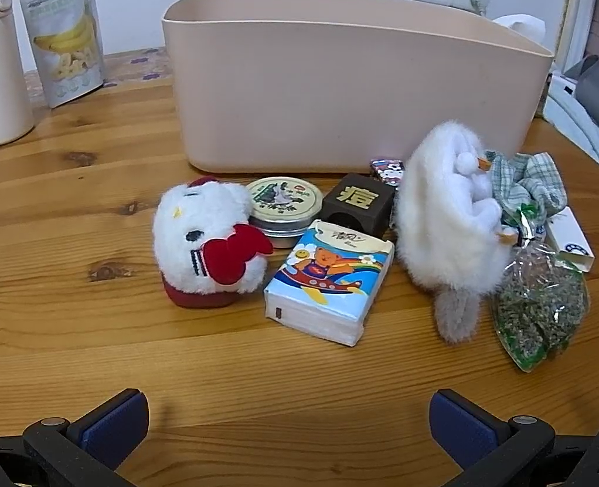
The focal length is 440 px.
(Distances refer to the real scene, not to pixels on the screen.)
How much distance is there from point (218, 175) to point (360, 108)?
11.6 centimetres

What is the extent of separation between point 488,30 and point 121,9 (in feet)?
1.825

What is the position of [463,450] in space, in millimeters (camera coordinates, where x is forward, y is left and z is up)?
(106, -46, -56)

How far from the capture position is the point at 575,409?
0.586ft

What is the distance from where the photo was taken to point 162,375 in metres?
0.188

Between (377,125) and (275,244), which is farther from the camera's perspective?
(377,125)

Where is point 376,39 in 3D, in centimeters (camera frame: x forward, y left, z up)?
(25.5, -4.9, 13.1)

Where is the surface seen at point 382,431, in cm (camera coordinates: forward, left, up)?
(17.2, -3.6, -7.9)

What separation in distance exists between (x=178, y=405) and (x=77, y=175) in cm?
23.4

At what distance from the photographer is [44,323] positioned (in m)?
0.206

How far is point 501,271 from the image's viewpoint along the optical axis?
0.211 m

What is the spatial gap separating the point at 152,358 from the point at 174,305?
3.5 centimetres

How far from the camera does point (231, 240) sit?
0.648 ft

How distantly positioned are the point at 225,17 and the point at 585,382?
445mm

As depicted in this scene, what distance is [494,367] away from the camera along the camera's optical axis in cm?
19.9

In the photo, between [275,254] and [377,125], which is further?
[377,125]

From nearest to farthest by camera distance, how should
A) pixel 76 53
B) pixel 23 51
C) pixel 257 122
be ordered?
pixel 257 122, pixel 76 53, pixel 23 51

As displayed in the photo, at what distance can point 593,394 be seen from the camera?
0.607 feet

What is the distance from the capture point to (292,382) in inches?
7.48

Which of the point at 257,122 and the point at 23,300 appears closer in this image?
the point at 23,300

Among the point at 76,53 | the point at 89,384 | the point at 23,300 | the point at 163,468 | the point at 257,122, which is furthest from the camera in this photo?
the point at 76,53

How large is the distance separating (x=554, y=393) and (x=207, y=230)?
19.1 cm

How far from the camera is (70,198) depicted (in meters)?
0.300
